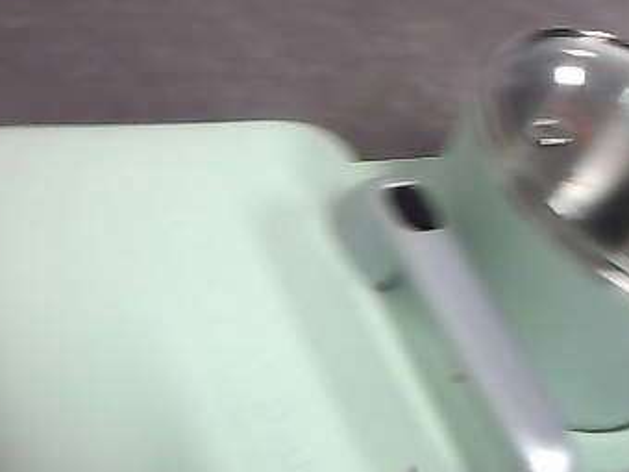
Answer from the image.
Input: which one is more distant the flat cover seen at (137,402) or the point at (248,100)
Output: The point at (248,100) is the farther one.
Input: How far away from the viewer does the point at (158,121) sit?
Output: 472mm, roughly.
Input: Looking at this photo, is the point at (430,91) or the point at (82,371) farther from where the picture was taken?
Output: The point at (430,91).
